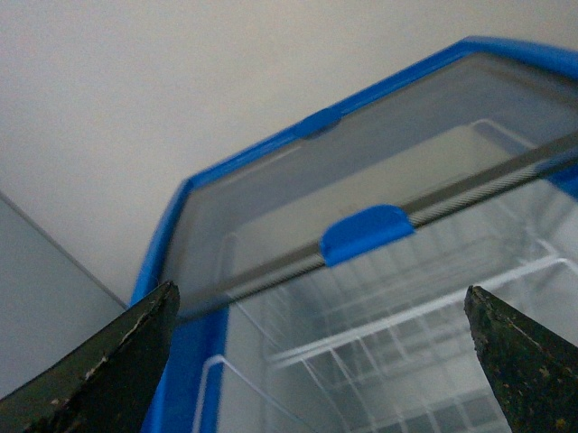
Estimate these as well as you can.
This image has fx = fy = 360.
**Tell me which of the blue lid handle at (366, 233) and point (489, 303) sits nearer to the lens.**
point (489, 303)

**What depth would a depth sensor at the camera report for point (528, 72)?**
0.387 m

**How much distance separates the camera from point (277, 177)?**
0.509 m

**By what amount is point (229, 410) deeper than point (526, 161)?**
0.074 m

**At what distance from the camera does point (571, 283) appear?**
0.400 m

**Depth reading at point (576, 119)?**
0.292 m

